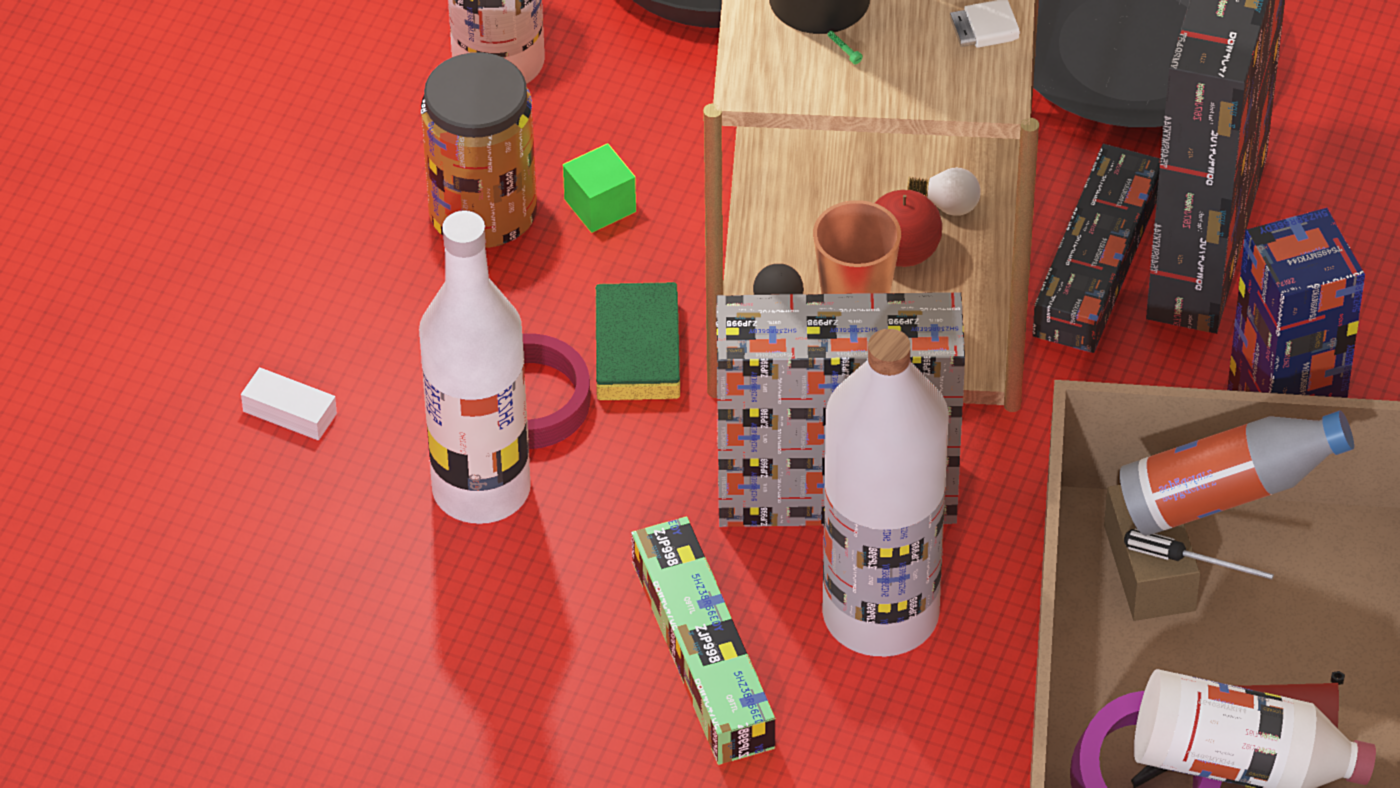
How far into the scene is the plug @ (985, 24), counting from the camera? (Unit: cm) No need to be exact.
374
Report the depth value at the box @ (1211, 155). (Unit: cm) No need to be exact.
383
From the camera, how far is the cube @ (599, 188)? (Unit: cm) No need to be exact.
403
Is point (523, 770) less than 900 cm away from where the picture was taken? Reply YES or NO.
YES
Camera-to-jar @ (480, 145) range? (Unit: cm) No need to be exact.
395
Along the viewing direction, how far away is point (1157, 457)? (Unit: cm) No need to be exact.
375
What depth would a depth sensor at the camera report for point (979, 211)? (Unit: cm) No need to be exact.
405
